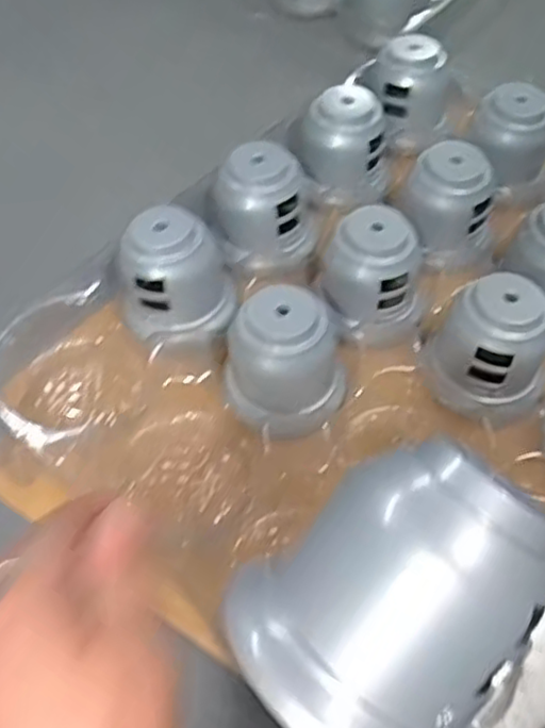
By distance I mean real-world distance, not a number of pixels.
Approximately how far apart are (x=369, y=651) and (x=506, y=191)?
0.53 meters

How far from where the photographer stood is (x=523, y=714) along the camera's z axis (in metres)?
0.27

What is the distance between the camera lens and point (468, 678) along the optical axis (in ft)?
0.66

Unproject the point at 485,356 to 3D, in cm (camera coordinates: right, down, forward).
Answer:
(14.7, -0.6, 50.2)

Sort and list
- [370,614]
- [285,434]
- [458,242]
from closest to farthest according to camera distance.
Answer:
[370,614] < [285,434] < [458,242]

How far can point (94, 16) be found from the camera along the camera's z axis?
0.86 meters

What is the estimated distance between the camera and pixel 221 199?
588mm

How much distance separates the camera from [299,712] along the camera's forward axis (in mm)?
195

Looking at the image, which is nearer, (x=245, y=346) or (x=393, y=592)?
(x=393, y=592)

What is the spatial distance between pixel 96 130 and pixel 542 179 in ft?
1.56

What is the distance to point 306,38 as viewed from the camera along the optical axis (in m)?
0.85

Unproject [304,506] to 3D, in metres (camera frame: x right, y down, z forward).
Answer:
(0.022, 0.096, 0.495)

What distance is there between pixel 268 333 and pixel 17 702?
311mm

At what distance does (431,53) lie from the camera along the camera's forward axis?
0.68 meters

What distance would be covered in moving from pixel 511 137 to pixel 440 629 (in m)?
0.54

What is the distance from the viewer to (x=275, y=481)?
1.645 ft

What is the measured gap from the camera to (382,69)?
67.6cm

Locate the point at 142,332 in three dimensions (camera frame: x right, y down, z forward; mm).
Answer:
(-100, -24, 564)

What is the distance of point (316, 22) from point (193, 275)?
457 mm

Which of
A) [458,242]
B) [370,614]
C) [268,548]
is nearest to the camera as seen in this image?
[370,614]

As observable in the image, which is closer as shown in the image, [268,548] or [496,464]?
[268,548]

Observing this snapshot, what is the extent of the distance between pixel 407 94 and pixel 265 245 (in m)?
0.22

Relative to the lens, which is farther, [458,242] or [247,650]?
[458,242]
